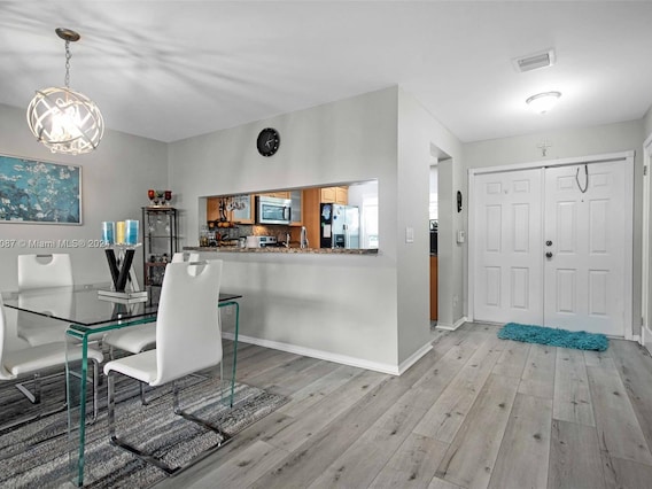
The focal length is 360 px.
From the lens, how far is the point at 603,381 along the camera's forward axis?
281cm

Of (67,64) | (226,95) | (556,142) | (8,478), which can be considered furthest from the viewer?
(556,142)

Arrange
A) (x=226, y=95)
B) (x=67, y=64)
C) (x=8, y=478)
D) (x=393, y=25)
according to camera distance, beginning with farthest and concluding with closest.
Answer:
(x=226, y=95), (x=67, y=64), (x=393, y=25), (x=8, y=478)

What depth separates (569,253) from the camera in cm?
419

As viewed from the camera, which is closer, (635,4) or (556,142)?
(635,4)

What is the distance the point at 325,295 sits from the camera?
3.41 metres

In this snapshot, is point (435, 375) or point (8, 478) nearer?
point (8, 478)

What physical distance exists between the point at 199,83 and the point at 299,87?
32.6 inches

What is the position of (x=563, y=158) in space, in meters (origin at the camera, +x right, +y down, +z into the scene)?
(2.75, -0.99, 4.18)

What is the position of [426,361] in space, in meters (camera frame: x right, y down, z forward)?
(0.92, 1.07, 3.31)

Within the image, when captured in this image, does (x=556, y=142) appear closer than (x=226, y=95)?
No

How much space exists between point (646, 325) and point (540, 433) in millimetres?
2509

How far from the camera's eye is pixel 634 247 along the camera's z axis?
3.85 m

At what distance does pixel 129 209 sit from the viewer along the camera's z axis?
4.45 meters

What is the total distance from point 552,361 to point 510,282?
1408mm

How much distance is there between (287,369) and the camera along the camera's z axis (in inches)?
124

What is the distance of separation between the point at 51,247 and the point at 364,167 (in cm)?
329

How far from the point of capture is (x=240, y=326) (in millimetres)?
4075

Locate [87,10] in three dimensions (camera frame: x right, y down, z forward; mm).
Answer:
(-1338, -1313, 2057)

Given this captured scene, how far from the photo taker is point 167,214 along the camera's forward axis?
4726mm

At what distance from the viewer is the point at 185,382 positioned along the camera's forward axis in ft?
9.33

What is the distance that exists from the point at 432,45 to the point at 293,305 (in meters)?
2.52

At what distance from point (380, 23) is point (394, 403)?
2.43 m
